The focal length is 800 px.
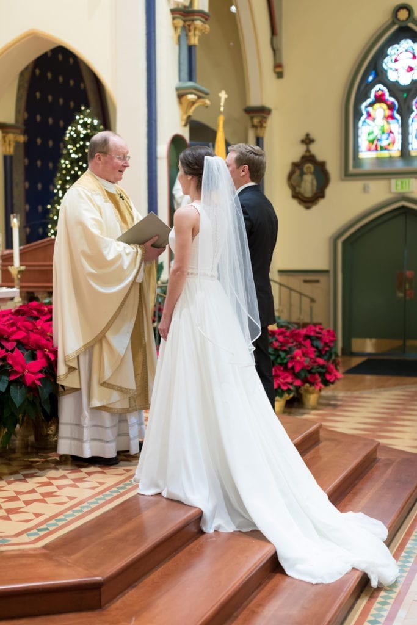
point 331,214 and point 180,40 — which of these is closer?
point 180,40

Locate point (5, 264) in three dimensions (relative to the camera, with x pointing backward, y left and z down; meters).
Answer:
(-9.41, 2.39, -0.56)

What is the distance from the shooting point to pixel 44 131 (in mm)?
12305

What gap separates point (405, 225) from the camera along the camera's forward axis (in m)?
12.8

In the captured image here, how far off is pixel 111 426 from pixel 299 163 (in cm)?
922

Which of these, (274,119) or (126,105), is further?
(274,119)

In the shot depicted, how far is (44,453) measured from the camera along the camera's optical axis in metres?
5.04

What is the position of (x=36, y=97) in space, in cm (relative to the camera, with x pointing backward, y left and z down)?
(-1202, 258, -322)

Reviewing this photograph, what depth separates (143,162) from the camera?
838 cm

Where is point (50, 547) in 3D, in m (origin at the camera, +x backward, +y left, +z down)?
(-3.30, 0.65, 0.97)

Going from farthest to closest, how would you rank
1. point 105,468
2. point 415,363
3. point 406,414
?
point 415,363, point 406,414, point 105,468

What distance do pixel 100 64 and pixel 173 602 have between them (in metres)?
6.59

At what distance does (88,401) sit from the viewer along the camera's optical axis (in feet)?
15.1

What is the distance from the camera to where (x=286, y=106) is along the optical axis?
1323 cm

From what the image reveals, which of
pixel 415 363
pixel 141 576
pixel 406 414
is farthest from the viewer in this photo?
pixel 415 363

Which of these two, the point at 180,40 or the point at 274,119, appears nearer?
the point at 180,40

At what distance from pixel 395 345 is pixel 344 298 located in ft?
3.70

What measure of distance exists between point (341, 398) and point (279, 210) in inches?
213

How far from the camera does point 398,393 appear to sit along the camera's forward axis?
899 centimetres

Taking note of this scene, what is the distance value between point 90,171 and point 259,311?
4.29 feet

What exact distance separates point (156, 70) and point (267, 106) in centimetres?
475

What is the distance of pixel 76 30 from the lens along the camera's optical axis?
8320mm

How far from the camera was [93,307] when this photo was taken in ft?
15.0
